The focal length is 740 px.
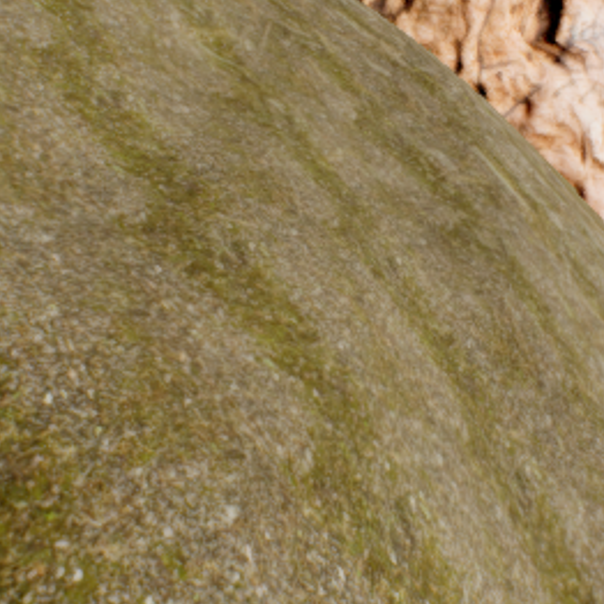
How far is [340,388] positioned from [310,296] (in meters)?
1.36

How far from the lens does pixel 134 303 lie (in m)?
6.47

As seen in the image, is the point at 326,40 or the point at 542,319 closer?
the point at 542,319

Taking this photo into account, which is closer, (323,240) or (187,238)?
(187,238)

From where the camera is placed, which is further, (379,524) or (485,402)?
(485,402)

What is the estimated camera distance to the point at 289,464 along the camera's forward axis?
5.92 metres

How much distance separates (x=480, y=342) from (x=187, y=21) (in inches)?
290

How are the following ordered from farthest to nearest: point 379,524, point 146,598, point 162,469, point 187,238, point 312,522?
point 187,238 → point 379,524 → point 312,522 → point 162,469 → point 146,598

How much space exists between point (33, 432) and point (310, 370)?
2.63 metres

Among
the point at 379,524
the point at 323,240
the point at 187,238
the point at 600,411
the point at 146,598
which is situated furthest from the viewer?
the point at 600,411

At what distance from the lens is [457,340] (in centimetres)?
991

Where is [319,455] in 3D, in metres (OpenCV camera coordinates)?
(0.18, 1.20, 6.22)

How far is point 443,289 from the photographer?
10.7 metres

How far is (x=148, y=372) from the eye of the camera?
5.82 m

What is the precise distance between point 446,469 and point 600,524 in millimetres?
3076

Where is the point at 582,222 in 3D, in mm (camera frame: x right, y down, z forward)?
(6986, -1988, 17480)

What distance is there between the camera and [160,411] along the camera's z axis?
5540 millimetres

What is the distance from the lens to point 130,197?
7.92 meters

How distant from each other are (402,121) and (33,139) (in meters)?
8.84

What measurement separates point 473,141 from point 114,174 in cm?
990

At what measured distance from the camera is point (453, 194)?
13.3 meters

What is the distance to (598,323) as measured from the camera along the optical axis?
44.2ft

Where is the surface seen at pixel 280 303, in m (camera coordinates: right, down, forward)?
(-0.18, -0.03, 7.60)
